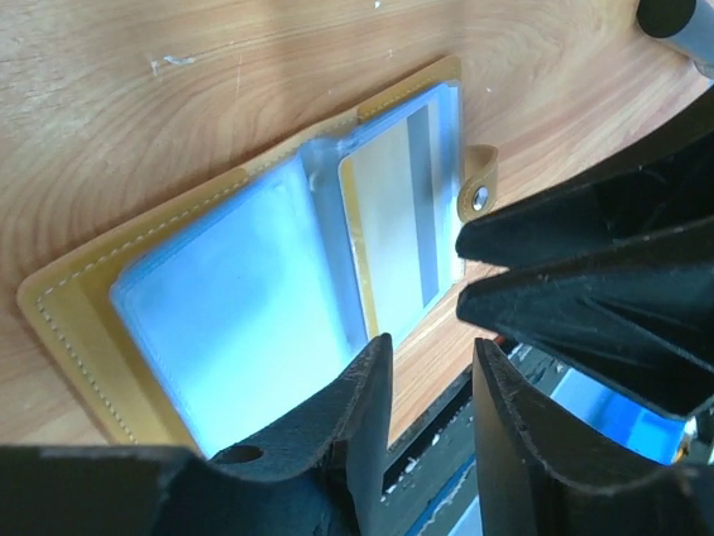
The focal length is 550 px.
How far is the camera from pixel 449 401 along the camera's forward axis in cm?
32.8

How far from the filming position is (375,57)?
17.4 cm

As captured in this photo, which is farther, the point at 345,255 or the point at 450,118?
the point at 450,118

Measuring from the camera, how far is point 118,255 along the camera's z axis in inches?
5.20

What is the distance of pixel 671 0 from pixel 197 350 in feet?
1.140

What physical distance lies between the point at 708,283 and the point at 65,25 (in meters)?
0.157

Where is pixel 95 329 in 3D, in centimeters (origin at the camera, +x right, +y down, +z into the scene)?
(-6.0, 1.4, 13.5)

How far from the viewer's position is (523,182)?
290 mm

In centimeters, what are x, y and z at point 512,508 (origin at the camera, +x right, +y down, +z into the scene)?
(2.1, 3.3, 7.2)

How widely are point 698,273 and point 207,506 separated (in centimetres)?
13.3

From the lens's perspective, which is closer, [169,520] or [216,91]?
[169,520]

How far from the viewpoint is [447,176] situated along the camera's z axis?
0.212m

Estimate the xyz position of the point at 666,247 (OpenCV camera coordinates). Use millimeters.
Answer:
(80, -6, 132)

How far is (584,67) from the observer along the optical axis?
301 mm

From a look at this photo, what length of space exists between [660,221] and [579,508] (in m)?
0.155

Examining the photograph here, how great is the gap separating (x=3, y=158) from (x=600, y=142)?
1.161ft

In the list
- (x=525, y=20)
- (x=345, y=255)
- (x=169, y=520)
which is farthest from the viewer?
(x=525, y=20)

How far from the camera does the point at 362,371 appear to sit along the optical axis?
11.4 cm

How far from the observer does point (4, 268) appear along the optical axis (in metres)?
0.118

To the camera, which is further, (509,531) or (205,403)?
(205,403)

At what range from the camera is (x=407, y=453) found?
299 mm

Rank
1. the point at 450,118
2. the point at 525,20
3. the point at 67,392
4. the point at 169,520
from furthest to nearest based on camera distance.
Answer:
the point at 525,20, the point at 450,118, the point at 67,392, the point at 169,520

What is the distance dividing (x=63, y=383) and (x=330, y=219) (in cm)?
8.1
